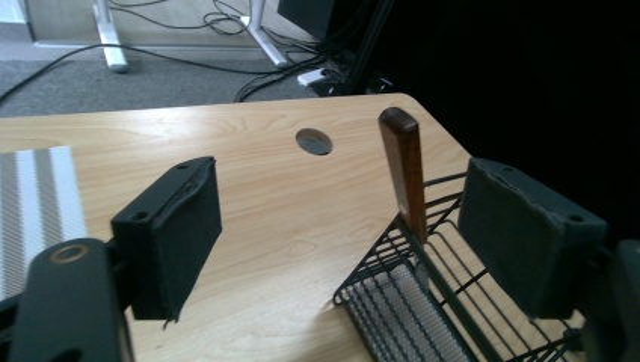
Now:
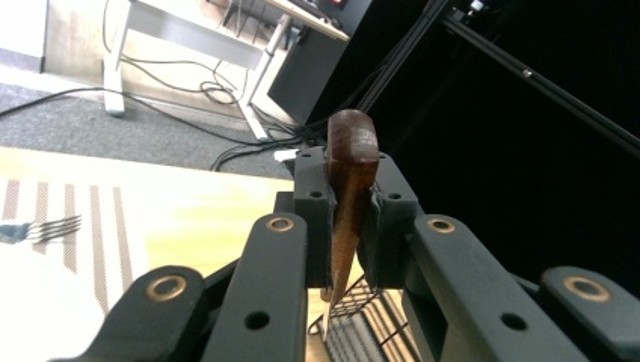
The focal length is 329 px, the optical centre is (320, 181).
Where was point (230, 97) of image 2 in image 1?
[238, 25]
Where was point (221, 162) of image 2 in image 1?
[241, 99]
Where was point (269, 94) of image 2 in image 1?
[279, 11]
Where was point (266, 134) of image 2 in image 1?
[285, 59]
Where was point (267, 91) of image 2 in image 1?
[277, 8]
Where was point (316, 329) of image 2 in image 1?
[340, 298]
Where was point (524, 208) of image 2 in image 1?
[615, 81]
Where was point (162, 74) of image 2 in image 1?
[159, 15]
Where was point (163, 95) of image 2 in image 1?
[166, 39]
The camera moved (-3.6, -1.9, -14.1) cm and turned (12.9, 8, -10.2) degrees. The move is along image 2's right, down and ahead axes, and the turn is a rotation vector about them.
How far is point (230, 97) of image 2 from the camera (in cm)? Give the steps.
Same point in image 1: (238, 25)
Lens distortion: small
With the camera's turn undone = (238, 25) rotated by (-12.9, -8, 10.2) degrees = (218, 89)
Disparity in x = 218 - 230 = -12 px
Pixels from centre = 218 - 320 = -102 px
Depth = (focal length · move right - pixels from centre · move ahead) / disparity = (329 · (-3.6) - (-102) · (-14.1)) / (-12) = (-1184.4 - 1438.2) / (-12) = -2622.6 / (-12) = 218.5 cm
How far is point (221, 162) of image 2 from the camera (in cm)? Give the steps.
Same point in image 1: (241, 99)
Lens distortion: small
With the camera's turn undone = (241, 99) rotated by (-12.9, -8, 10.2) degrees = (204, 156)
Disparity in x = 204 - 221 = -17 px
Pixels from centre = 204 - 320 = -116 px
Depth = (focal length · move right - pixels from centre · move ahead) / disparity = (329 · (-3.6) - (-116) · (-14.1)) / (-17) = (-1184.4 - 1635.6) / (-17) = -2820 / (-17) = 165.9 cm
